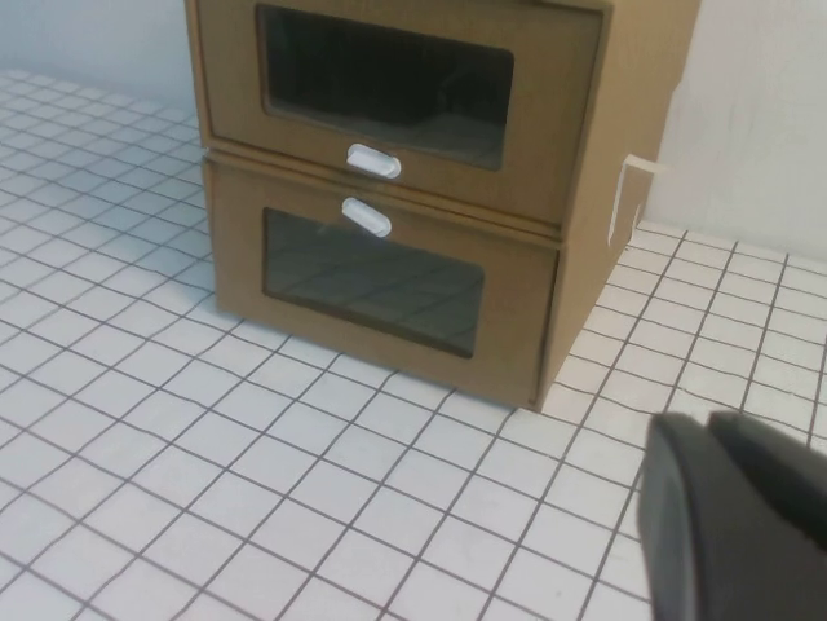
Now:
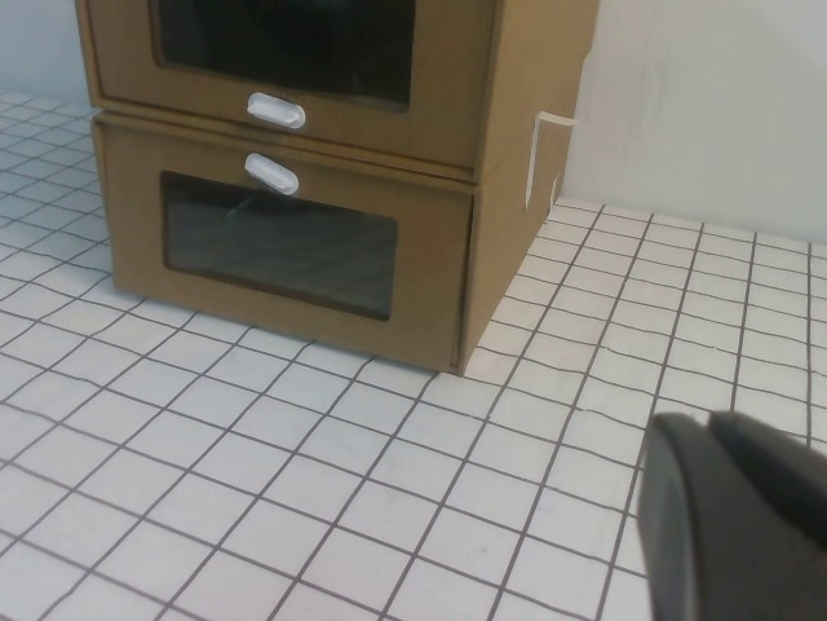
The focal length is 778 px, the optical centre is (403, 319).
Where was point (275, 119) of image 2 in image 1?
[373, 170]
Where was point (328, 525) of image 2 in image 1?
[413, 559]
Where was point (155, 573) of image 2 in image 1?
[258, 596]
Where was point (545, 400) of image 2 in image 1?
[621, 442]
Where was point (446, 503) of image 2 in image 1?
[522, 544]
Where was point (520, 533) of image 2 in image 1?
[592, 578]
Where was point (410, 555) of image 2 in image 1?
[488, 594]
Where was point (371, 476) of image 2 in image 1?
[452, 512]
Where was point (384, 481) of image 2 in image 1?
[464, 518]
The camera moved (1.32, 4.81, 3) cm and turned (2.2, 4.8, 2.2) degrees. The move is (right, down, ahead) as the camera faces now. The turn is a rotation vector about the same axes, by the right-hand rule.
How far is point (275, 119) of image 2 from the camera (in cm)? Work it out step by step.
In image 1: (373, 170)
Lens distortion: small
Without the rotation = (373, 170) rotated by (-2.2, -4.8, -2.2) degrees = (303, 202)
Disparity in y = 202 - 119 = 83 px
Pixels from centre = 202 - 319 = -117 px
Depth = (focal length · move down - pixels from centre · move ahead) / disparity = (778 · 4.81 - (-117) · 3) / 83 = (3742.18 - (-351)) / 83 = 4093.18 / 83 = 49.3 cm
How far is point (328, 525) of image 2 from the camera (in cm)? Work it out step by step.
In image 1: (413, 559)
Lens distortion: small
Without the rotation = (413, 559) rotated by (-2.2, -4.8, -2.2) degrees = (357, 593)
Disparity in y = 593 - 525 = 68 px
Pixels from centre = 593 - 319 = 274 px
Depth = (focal length · move down - pixels from centre · move ahead) / disparity = (778 · 4.81 - 274 · 3) / 68 = (3742.18 - 822) / 68 = 2920.18 / 68 = 42.9 cm
